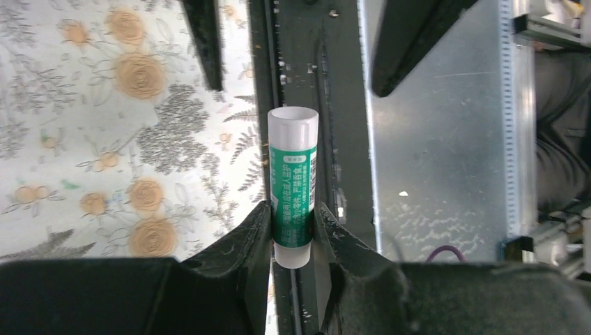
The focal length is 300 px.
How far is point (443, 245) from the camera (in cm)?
47.5
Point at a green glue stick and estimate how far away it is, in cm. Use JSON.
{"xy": [292, 120], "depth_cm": 10.9}
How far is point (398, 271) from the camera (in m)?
0.03
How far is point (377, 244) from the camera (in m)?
0.41
